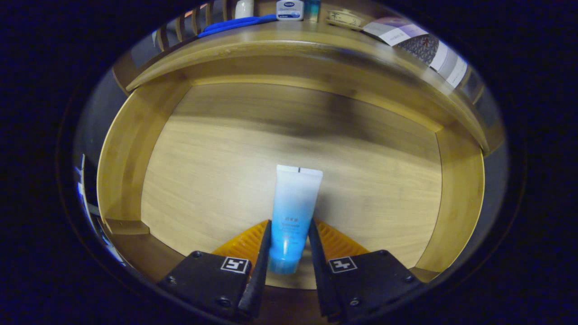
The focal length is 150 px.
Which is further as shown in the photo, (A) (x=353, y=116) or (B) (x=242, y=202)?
(A) (x=353, y=116)

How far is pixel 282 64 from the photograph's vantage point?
147 mm

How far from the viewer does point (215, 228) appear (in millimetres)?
131

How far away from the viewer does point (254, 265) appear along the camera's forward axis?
0.211 feet

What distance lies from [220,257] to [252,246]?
0.03 metres

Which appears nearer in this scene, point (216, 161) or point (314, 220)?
point (314, 220)

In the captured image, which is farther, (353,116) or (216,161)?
(353,116)

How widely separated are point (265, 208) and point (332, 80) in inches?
8.09

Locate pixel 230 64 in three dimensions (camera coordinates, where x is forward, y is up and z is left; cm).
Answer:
(14.8, 17.2, 9.3)

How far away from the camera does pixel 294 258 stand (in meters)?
0.11

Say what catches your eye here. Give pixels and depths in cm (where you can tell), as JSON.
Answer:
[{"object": "blue-and-white tube", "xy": [293, 203], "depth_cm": 11.5}, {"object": "round tin", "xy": [345, 19]}, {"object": "small white-and-blue container", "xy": [289, 10]}, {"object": "patterned box", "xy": [415, 43]}, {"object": "wooden drawer", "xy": [135, 148]}]

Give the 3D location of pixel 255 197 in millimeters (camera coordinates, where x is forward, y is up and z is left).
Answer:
(147, -39, 40)

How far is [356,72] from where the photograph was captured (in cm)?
13.6

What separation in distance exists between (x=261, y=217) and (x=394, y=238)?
0.573 ft

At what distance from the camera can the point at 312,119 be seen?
17.6 cm

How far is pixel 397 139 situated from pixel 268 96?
203 mm

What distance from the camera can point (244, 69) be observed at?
16.2cm

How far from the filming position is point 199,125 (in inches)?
6.67
